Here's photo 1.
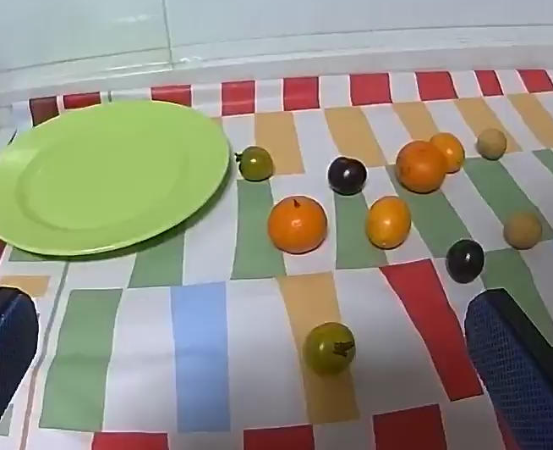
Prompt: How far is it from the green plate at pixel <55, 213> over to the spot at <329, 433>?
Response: about 27.3 cm

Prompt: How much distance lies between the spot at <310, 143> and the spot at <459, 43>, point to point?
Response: about 22.3 cm

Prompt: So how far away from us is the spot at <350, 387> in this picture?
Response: about 28.0 cm

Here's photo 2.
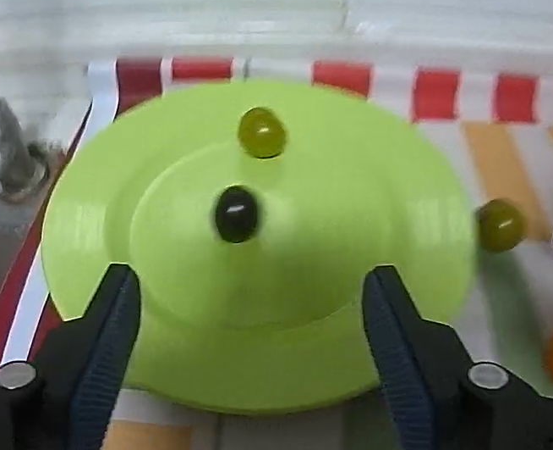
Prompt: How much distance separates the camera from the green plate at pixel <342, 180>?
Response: about 29.6 cm

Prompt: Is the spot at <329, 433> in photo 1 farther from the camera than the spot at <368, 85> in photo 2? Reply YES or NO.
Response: NO

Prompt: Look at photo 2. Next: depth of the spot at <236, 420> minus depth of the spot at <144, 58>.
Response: about -12.9 cm

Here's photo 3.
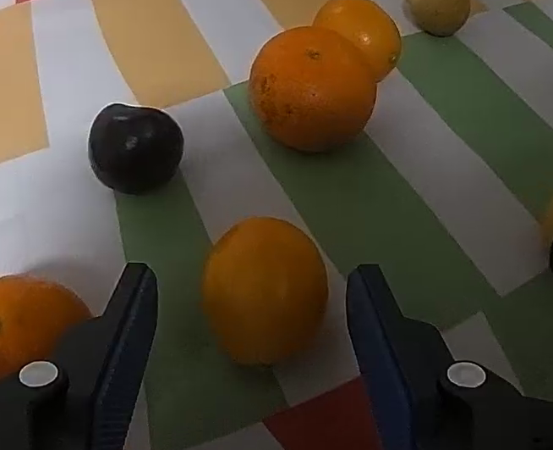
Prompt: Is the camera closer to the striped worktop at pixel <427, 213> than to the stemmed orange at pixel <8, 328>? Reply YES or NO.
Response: NO

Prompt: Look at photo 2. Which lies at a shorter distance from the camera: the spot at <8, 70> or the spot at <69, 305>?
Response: the spot at <69, 305>

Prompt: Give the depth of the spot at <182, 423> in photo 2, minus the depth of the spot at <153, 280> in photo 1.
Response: -14.0 cm

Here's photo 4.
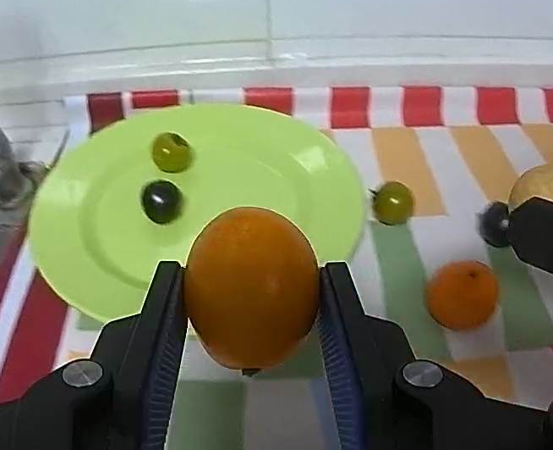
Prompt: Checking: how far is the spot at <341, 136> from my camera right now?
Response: about 41.9 cm

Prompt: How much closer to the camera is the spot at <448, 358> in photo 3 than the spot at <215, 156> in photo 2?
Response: 21.7 cm

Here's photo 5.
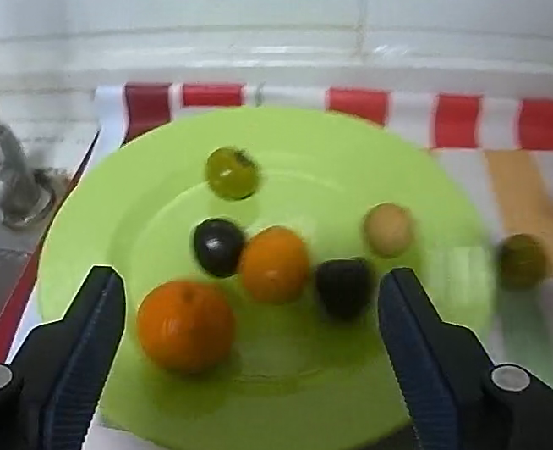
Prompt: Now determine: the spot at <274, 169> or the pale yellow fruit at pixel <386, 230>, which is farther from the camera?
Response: the spot at <274, 169>

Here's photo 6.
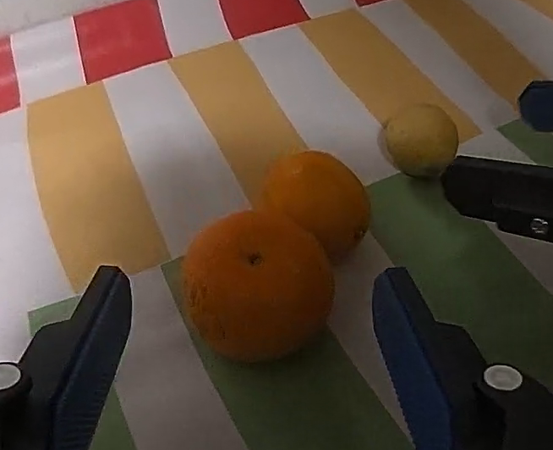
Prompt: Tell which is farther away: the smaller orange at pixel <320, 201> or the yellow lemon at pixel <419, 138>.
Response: the yellow lemon

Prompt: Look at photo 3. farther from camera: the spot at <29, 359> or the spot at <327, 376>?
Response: the spot at <327, 376>

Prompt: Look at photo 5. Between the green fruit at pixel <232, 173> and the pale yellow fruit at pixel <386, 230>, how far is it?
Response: about 8.7 cm

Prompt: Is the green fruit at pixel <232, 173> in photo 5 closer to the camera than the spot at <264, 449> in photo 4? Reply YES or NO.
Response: NO

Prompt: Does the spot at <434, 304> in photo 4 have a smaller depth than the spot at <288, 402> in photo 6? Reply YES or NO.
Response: NO

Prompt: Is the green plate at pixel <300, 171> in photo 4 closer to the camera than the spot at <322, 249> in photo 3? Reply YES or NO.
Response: NO

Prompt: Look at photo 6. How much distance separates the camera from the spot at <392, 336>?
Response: about 10.3 cm

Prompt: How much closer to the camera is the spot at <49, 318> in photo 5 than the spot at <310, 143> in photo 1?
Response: 25.5 cm

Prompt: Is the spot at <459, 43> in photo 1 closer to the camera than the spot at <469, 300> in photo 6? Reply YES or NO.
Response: NO

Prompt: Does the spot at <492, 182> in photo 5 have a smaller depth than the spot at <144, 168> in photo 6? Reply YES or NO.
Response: NO

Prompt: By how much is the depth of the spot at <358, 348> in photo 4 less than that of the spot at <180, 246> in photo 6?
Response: 7.9 cm

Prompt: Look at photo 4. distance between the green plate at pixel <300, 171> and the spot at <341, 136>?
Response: about 7.2 cm

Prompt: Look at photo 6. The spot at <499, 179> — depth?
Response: about 13.2 cm

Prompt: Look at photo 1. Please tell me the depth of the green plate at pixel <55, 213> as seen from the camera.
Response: about 39.5 cm

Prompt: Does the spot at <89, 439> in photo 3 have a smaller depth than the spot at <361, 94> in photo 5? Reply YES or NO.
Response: YES

